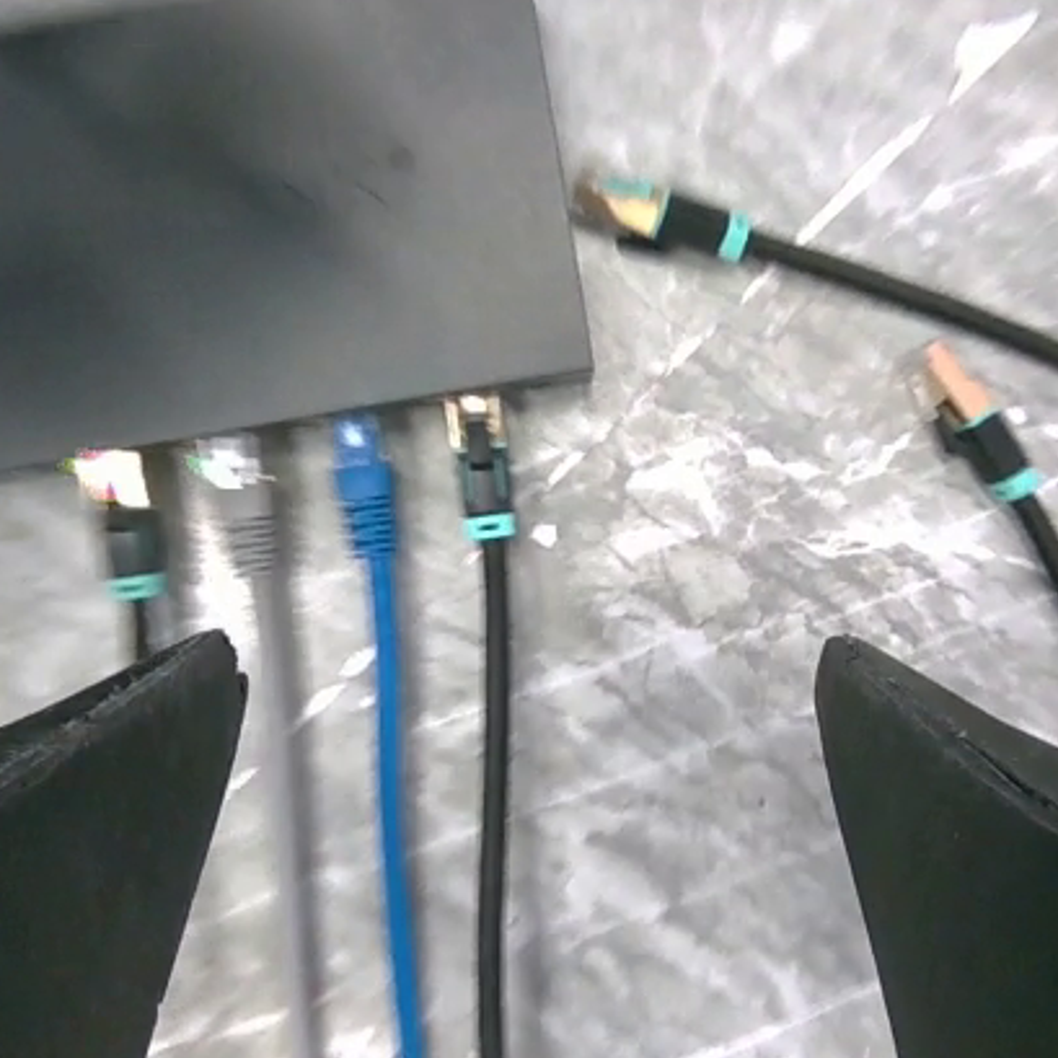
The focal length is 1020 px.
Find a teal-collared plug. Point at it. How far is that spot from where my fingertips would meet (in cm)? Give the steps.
Where the fingertips would meet: pixel (523, 662), depth ≈ 14.9 cm
Teal-collared plug: pixel (474, 417), depth ≈ 23.6 cm
Ahead = object depth - fingertip depth = 23.6 - 14.9 = 8.7 cm
Right of the fingertips ≈ -1.4 cm
Down from the fingertips ≈ -4.6 cm
Straight-line distance = sqrt(ahead^2 + right^2 + down^2) = sqrt(8.7^2 + (-1.4)^2 + (-4.6)^2) = 9.9 cm
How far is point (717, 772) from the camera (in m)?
0.256
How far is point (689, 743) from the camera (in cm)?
25.6
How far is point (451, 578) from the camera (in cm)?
25.5
